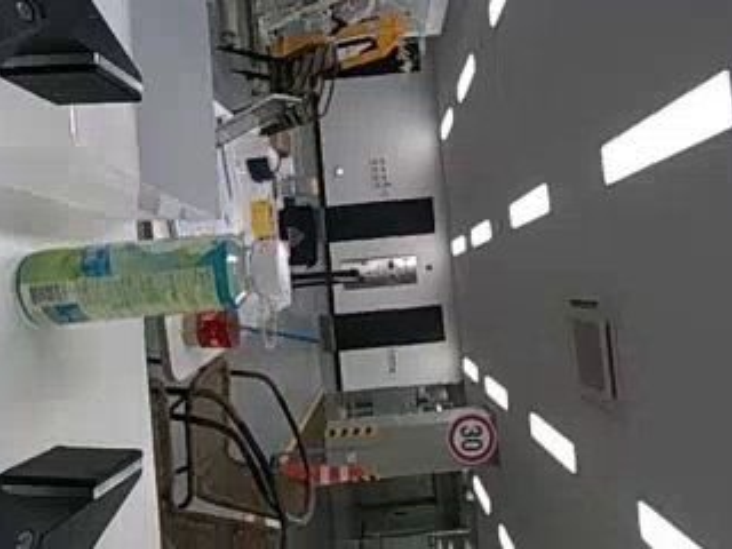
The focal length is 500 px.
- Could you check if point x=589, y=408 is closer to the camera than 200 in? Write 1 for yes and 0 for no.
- 1
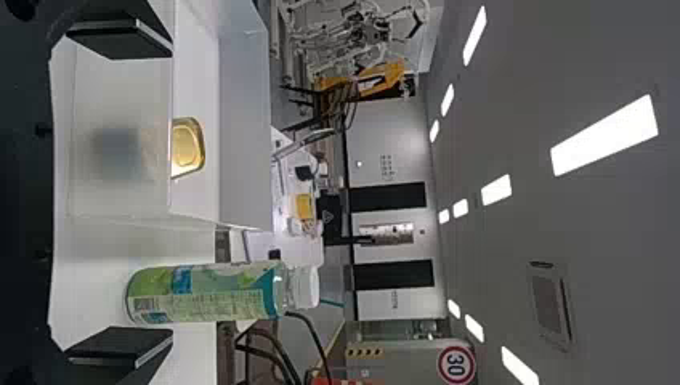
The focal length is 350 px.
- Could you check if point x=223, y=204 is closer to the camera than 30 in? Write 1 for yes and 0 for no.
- 1
